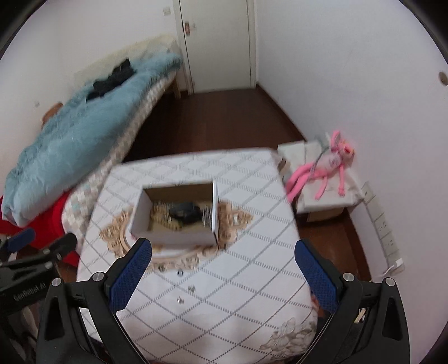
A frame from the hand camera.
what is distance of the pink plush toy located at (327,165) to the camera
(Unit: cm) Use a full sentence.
The depth of the pink plush toy located at (327,165) is 72 cm.
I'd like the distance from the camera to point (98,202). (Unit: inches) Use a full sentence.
The estimated depth of point (98,202) from the camera is 18 in.
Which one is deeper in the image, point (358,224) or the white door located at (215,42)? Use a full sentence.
Ranking the white door located at (215,42) and point (358,224) by depth, the farther comes out as the white door located at (215,42).
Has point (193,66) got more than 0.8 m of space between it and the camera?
yes
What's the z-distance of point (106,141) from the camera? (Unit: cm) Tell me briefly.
The z-distance from the camera to point (106,141) is 56 cm.
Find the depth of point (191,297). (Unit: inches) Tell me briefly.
Point (191,297) appears at a camera distance of 11 in.
